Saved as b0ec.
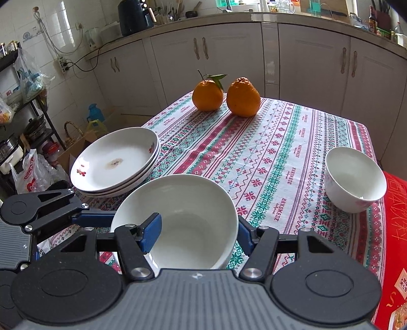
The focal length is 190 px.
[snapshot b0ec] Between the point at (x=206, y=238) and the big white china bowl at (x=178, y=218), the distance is 3.3 centimeters.
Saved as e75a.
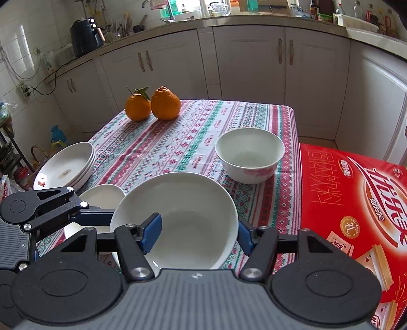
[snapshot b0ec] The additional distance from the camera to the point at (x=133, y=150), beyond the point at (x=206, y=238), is 21.1 centimeters.
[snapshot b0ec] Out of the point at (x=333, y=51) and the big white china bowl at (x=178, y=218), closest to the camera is the big white china bowl at (x=178, y=218).
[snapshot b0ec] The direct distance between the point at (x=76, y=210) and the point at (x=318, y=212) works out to 29.2 centimeters.
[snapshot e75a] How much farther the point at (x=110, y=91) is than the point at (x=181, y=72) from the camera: 23.4 centimeters.
